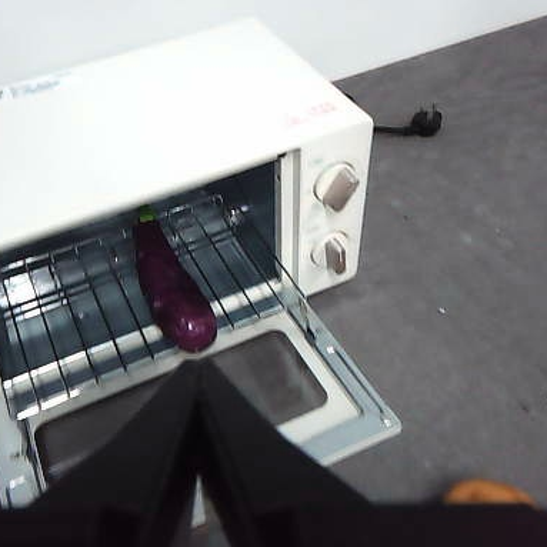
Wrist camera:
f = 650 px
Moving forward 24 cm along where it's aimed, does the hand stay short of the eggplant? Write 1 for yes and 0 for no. 1
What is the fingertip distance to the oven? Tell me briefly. I estimate 40.2 cm.
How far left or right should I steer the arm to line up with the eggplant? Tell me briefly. Close to 1.8 cm to the left.
